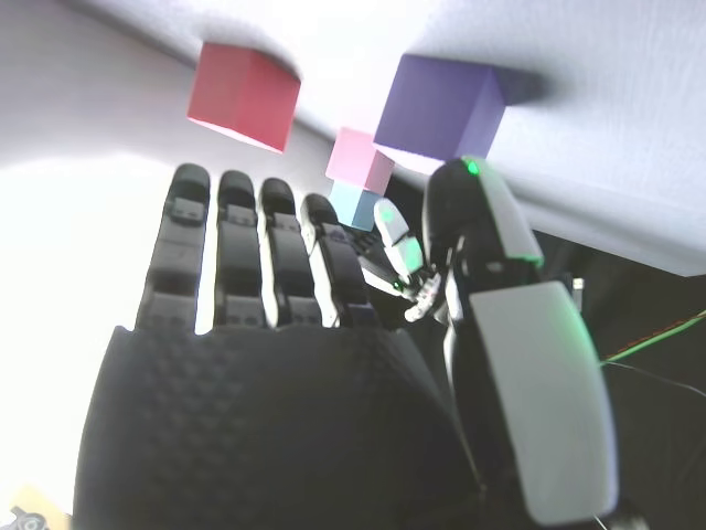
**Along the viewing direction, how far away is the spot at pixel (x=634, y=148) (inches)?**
It's 7.5 inches away.

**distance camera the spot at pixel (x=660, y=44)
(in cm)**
The camera is 10.7 centimetres from the spot at pixel (x=660, y=44).

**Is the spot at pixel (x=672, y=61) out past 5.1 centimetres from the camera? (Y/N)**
Y

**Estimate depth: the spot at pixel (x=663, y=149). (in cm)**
Approximately 17.7 centimetres.

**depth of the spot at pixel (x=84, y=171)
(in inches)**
Its depth is about 14.1 inches.

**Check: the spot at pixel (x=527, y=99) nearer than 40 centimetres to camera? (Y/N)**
Y

